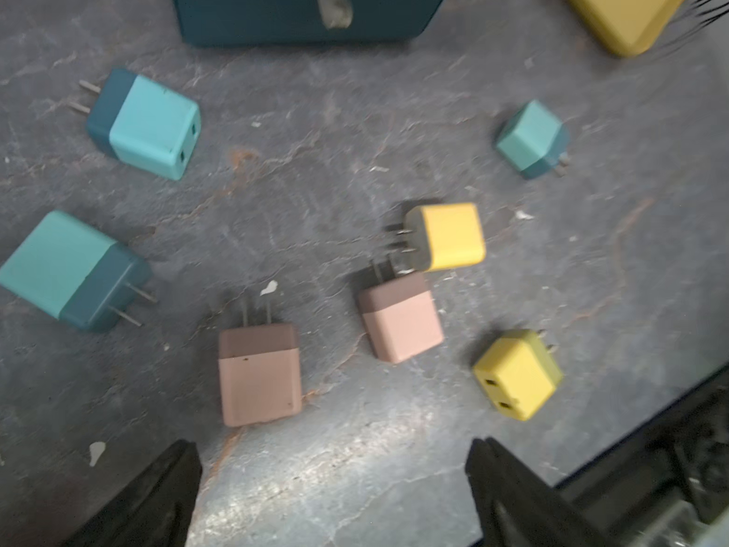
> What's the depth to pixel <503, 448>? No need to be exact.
9 cm.
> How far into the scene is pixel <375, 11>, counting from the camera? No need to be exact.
The depth is 22 cm.
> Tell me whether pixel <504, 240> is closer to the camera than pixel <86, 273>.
no
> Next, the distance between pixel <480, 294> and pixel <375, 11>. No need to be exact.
Close to 20 cm.
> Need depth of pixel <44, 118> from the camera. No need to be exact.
16 cm, roughly.
